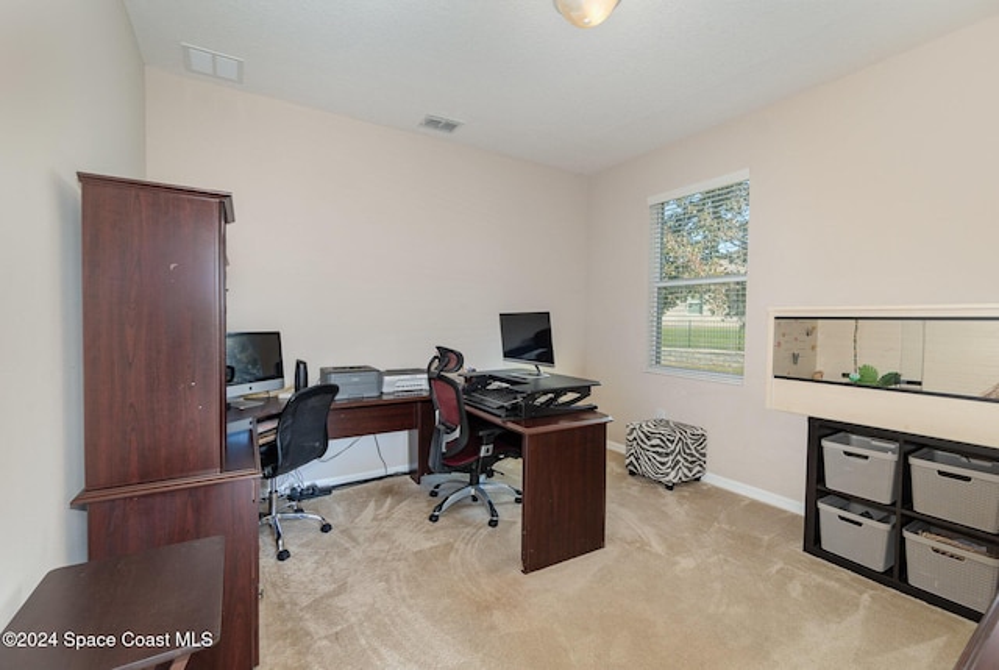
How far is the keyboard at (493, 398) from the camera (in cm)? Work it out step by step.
Edges: (466, 401), (521, 397)
Real size ~ 33.9 cm
Size in pixels = sqrt((521 - 466)**2 + (401 - 397)**2) = 55 px
Focal length ~ 440 px
Depth = focal length * real size / size in pixels = 440 * 33.9 / 55 = 271.2 cm
